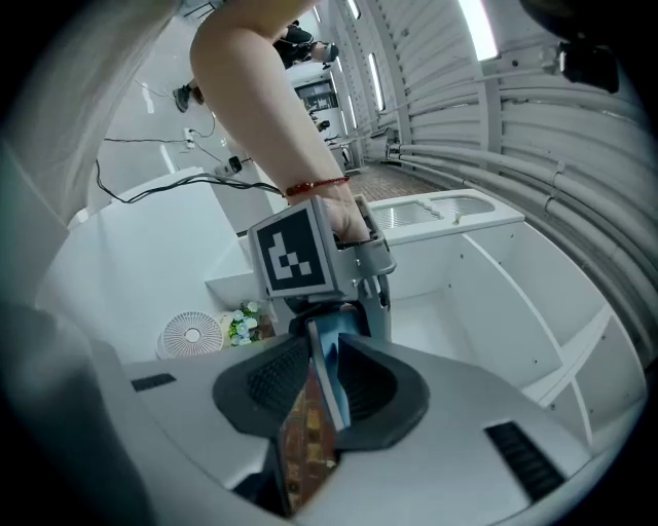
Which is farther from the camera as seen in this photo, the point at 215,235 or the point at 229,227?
the point at 229,227

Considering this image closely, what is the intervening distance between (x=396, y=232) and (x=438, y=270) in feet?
0.678

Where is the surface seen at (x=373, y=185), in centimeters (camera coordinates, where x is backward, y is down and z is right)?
(-188.5, -97.6, 60.7)

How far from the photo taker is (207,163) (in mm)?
1296

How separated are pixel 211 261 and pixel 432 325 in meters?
0.806

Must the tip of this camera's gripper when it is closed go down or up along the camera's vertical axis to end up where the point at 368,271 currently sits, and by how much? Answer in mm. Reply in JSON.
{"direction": "up", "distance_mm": 43}

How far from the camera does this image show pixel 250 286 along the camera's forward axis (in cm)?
47.3

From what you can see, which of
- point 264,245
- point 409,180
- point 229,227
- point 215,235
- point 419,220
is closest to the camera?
point 264,245

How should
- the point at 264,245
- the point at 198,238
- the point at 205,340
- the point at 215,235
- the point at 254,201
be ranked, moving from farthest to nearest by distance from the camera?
the point at 254,201 → the point at 215,235 → the point at 198,238 → the point at 205,340 → the point at 264,245

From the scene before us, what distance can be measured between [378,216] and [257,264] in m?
0.483

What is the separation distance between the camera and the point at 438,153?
133.3 cm

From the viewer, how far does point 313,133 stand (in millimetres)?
105

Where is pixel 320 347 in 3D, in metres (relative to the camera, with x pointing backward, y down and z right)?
(-0.105, 0.065, -0.005)

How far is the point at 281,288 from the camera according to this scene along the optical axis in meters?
0.097

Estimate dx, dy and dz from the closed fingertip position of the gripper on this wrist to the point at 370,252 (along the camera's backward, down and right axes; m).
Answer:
(-0.014, -0.059, 0.041)

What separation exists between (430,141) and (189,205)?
2876 millimetres

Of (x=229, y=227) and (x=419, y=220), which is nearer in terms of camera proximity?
(x=419, y=220)

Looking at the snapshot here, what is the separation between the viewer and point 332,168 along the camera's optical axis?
117mm

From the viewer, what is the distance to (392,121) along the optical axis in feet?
8.118

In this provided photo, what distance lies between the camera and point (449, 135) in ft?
4.339

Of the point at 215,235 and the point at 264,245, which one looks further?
the point at 215,235

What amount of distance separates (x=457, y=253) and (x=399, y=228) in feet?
0.638

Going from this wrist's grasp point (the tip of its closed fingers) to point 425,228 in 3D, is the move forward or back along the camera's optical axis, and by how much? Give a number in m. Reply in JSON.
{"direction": "forward", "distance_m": 0.265}

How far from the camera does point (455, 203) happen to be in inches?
18.58

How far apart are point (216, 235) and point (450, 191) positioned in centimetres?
100.8

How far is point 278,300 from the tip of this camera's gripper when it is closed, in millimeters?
37

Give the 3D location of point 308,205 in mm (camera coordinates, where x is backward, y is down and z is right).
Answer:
(-80, -28, -10)
